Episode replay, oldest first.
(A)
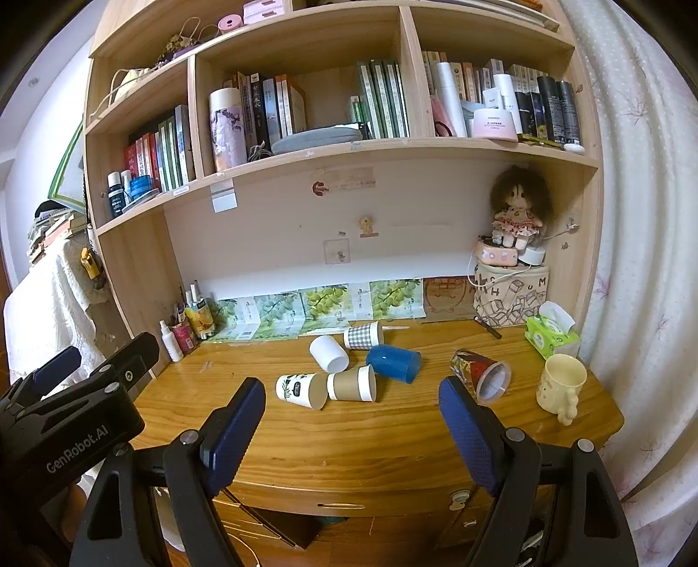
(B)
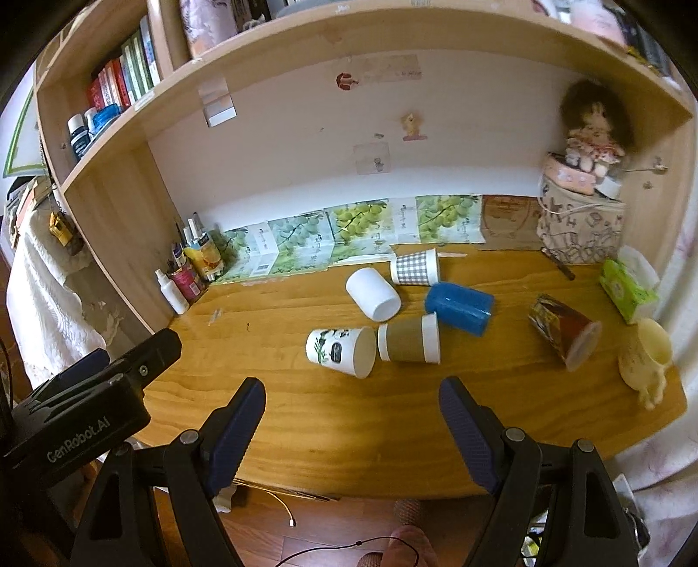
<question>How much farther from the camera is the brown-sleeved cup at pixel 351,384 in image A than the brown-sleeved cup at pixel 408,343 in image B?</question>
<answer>12.8 cm.</answer>
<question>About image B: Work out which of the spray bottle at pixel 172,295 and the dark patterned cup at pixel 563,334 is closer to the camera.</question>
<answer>The dark patterned cup.</answer>
